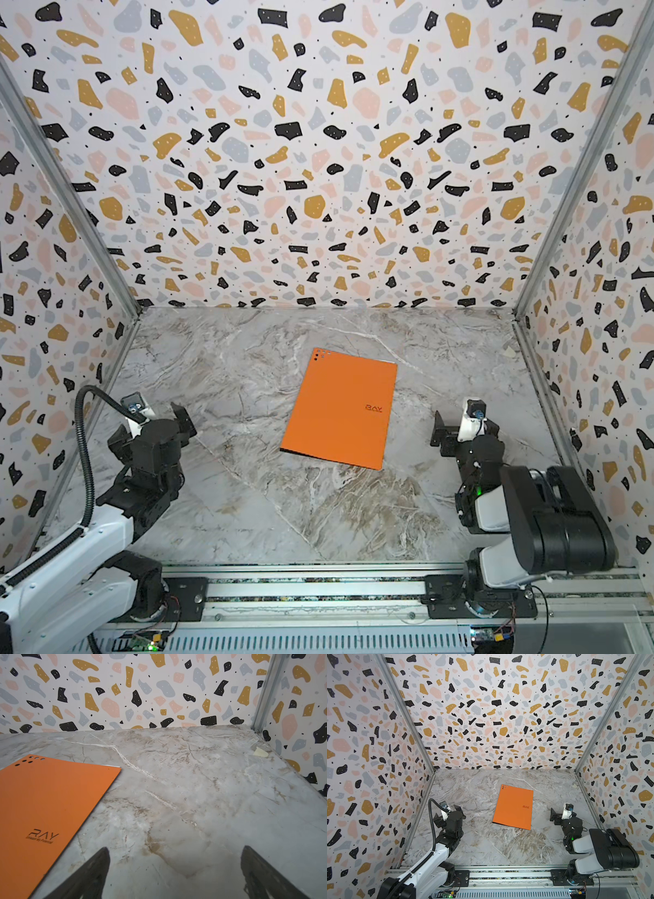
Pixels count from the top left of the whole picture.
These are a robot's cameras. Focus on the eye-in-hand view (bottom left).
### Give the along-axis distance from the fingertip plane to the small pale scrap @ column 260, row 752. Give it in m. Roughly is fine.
Something like 0.26 m.

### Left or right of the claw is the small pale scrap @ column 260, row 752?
Going by the photo, right.

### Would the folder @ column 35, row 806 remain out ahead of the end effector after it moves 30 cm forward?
no

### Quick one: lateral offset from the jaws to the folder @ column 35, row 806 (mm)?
Maybe 232 mm left.

